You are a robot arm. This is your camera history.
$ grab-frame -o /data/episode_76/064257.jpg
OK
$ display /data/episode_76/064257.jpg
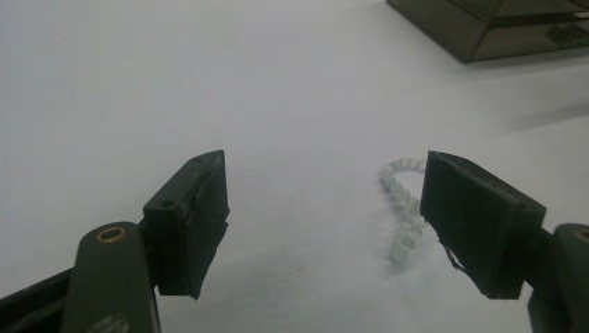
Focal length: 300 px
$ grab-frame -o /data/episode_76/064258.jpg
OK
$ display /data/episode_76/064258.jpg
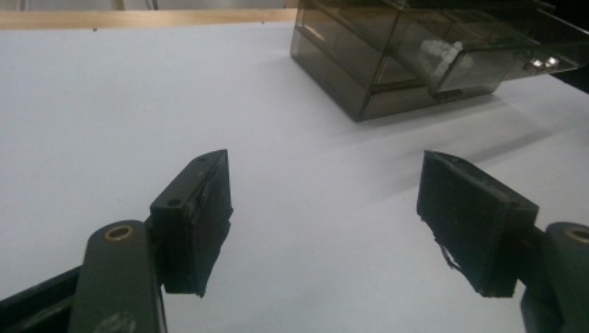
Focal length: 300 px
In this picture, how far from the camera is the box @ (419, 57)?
0.216 meters
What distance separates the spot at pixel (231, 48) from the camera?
0.350 meters
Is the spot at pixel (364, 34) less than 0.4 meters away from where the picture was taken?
Yes
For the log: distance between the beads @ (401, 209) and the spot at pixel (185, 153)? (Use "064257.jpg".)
0.120 meters
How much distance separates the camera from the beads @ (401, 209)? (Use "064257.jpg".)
0.156 meters
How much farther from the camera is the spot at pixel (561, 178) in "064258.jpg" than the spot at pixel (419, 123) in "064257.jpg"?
0.079 meters
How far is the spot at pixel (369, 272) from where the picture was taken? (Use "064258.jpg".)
0.178 meters
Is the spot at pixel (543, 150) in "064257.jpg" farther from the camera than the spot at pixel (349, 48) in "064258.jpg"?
No
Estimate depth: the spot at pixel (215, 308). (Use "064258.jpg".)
0.149 meters
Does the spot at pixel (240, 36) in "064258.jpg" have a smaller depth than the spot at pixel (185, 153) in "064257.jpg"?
No
